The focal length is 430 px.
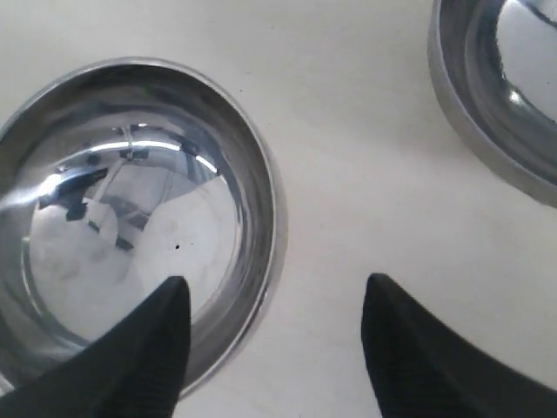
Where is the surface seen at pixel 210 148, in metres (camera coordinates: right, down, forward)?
(-0.035, -0.022, 0.222)

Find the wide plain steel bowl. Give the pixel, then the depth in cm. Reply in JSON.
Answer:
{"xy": [513, 96], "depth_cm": 20.5}

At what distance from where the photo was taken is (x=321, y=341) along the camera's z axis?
19.9 centimetres

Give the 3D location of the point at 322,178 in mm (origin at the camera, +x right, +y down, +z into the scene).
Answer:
(23, -7, 217)

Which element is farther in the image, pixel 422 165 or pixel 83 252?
pixel 83 252

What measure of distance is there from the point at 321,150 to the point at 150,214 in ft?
0.321

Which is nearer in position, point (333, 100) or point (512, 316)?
point (512, 316)

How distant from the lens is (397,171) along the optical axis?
20.9 centimetres

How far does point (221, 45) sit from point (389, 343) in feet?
0.655

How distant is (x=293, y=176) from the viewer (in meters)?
0.220

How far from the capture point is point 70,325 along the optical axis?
8.94 inches

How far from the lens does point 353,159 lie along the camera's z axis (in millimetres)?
215

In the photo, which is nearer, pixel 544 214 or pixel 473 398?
pixel 473 398

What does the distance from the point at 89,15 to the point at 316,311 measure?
0.748 feet

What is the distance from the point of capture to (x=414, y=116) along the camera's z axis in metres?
0.214

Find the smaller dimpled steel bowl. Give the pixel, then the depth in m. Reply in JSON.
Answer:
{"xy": [130, 218], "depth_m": 0.233}

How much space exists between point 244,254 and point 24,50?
0.202 metres

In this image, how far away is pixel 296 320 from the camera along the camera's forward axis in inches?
8.03

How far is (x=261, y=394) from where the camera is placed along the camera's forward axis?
7.88 inches
